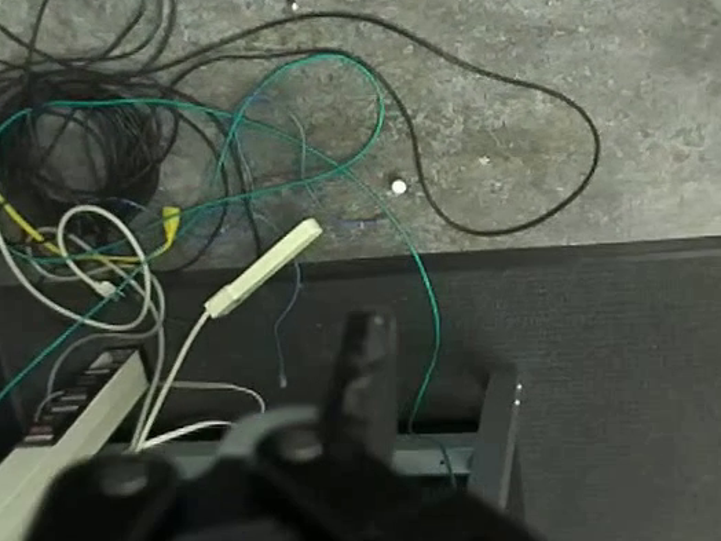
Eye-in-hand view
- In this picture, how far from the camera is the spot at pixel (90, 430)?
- ~1.732 meters
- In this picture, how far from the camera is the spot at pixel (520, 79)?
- ~1.574 meters
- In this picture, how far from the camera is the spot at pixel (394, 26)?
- ~1.582 meters
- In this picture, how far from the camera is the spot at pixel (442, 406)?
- ~1.857 meters
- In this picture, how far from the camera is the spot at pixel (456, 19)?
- ~1.556 meters
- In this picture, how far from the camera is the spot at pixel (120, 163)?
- ~1.775 meters
